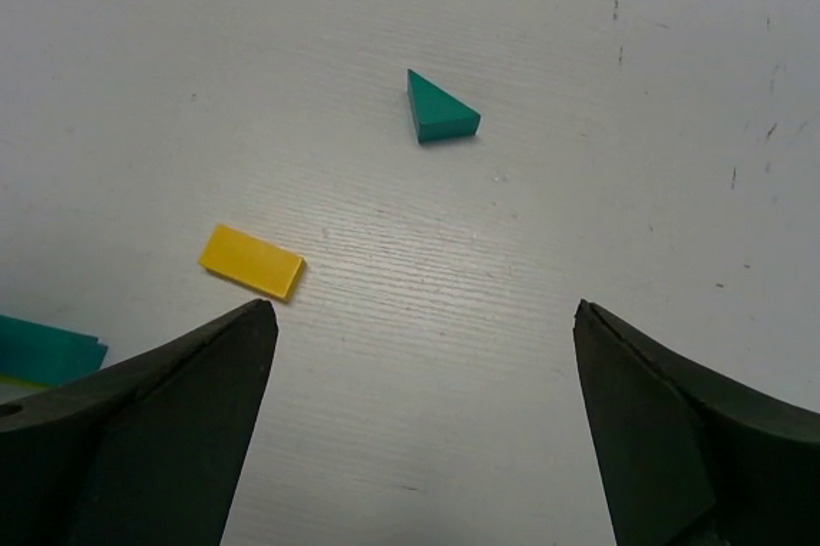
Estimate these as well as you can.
1. Compared with panning right, does panning the camera left carry less or more chance of the yellow block located at (235,255) blocking the middle of the view?
more
2. Would shoving the teal block located at (32,353) leftward bring it closer to the middle of the picture?
no
3. Would the teal block located at (32,353) have a bigger row number than the yellow block located at (235,255) in an image array where row 0 is the top?
yes
4. After releasing the teal block located at (32,353), which way in the camera image should the wrist move to get to the yellow block located at (235,255), right or left?
right
